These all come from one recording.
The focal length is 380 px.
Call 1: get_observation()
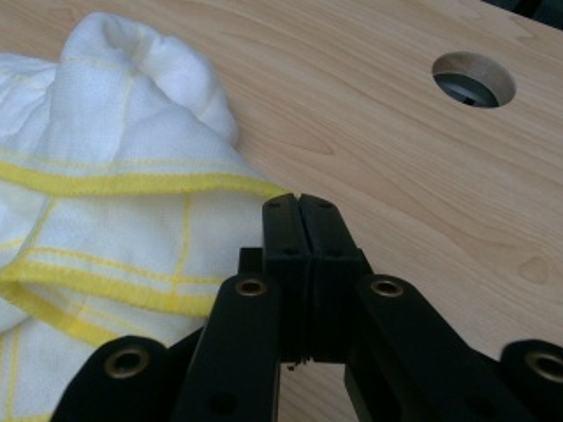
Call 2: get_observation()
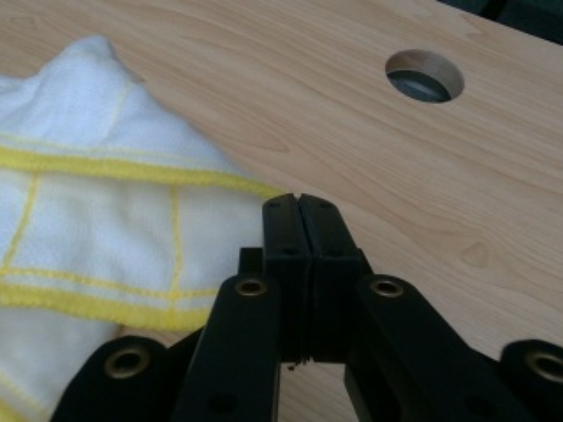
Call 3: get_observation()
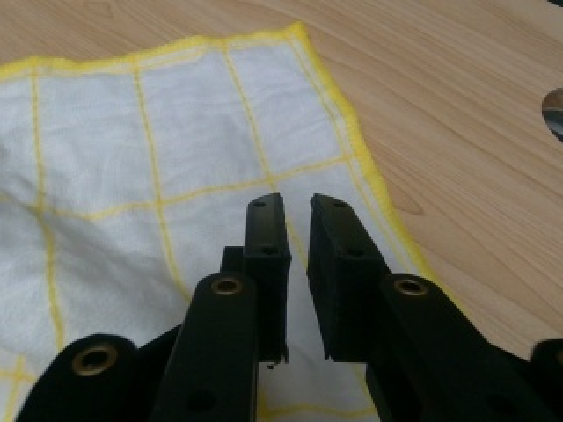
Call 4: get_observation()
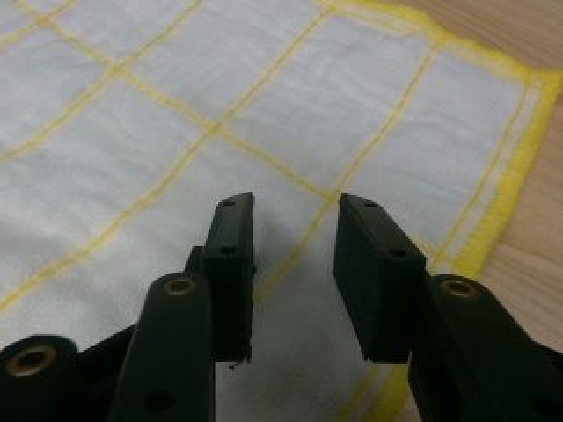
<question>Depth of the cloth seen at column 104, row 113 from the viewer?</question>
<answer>The camera is 137 mm from the cloth seen at column 104, row 113.</answer>
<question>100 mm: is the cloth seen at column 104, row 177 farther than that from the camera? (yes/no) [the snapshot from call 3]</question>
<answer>Yes</answer>
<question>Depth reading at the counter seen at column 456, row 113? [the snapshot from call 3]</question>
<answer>191 mm from the camera.</answer>
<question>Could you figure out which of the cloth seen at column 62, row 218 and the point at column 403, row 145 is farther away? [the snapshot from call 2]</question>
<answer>The point at column 403, row 145.</answer>
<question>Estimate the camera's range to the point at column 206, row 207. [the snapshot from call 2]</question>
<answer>I'd estimate 110 mm.</answer>
